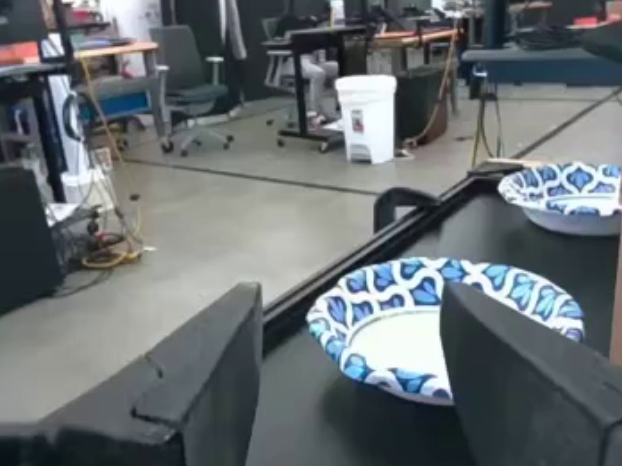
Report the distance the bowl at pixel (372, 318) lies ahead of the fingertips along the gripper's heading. Approximately 30.4 centimetres
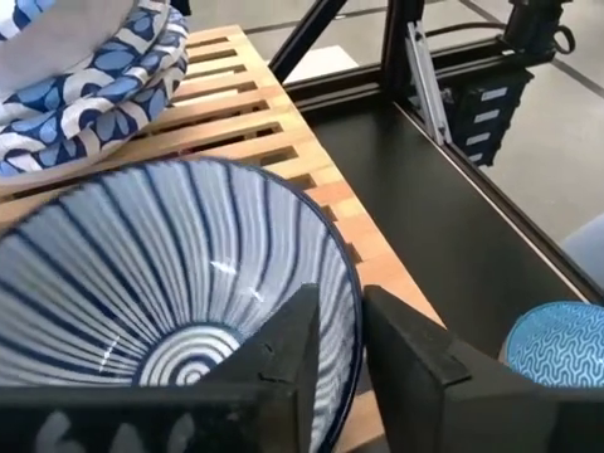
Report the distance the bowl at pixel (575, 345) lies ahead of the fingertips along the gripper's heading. Approximately 15.2 centimetres
